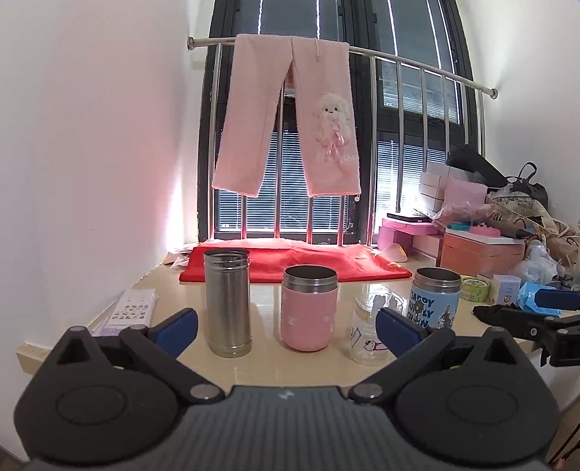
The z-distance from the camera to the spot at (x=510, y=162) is 1.041 metres.
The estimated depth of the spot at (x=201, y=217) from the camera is 1.128 metres.
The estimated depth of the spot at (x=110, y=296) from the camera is 0.491 metres.
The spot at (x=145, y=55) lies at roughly 0.549 metres from the camera.
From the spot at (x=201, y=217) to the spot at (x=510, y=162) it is 1.505 metres.
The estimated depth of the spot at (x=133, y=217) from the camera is 0.625 metres.
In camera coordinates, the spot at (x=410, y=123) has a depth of 1.114 metres.
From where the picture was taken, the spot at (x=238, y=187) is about 0.950 metres away.
